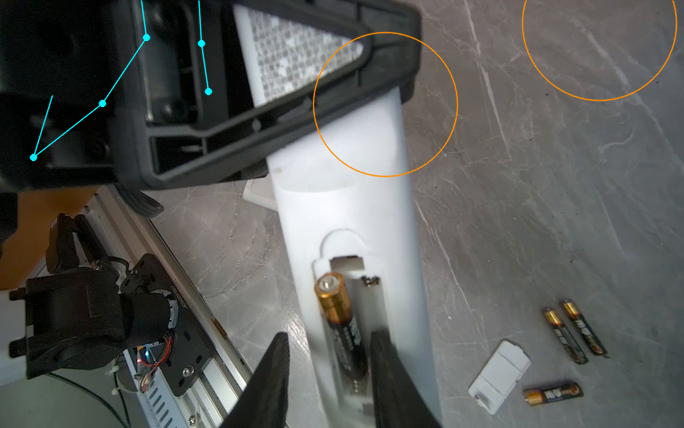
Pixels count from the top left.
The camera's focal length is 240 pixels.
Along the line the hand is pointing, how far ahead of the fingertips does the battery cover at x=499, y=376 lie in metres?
0.072 m
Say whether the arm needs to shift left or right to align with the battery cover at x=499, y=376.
right
